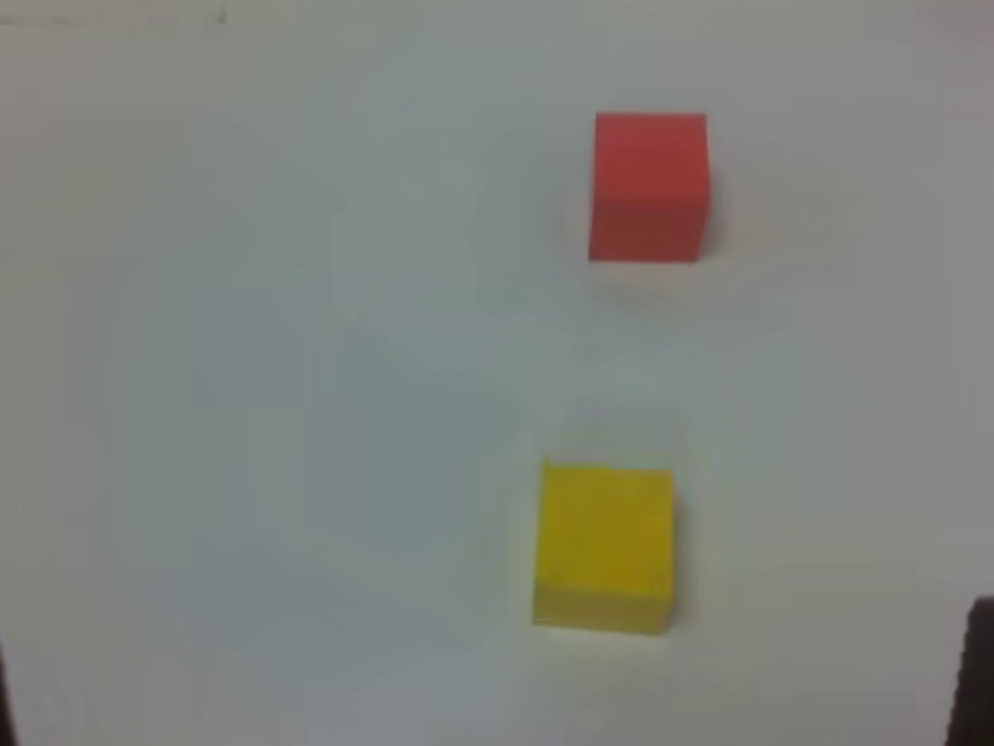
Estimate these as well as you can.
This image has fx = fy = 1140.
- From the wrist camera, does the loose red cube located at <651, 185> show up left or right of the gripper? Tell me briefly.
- The loose red cube located at <651, 185> is positioned to the gripper's right.
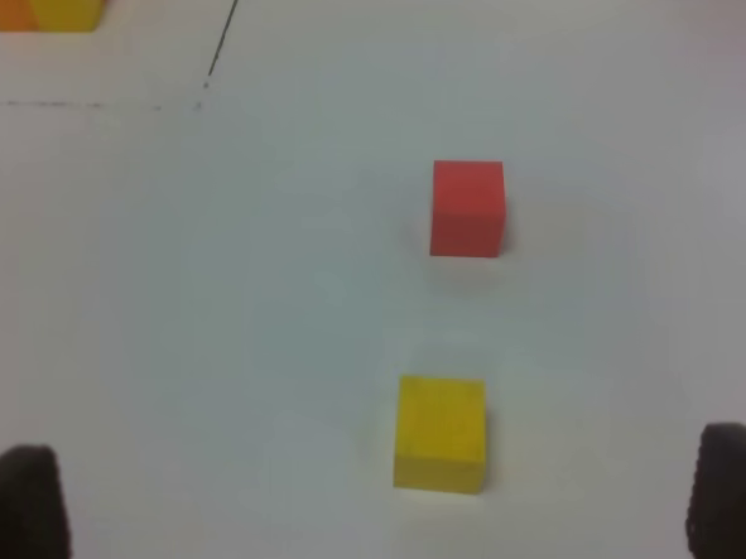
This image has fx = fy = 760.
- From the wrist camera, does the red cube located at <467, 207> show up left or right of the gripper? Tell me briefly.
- The red cube located at <467, 207> is positioned to the gripper's right.
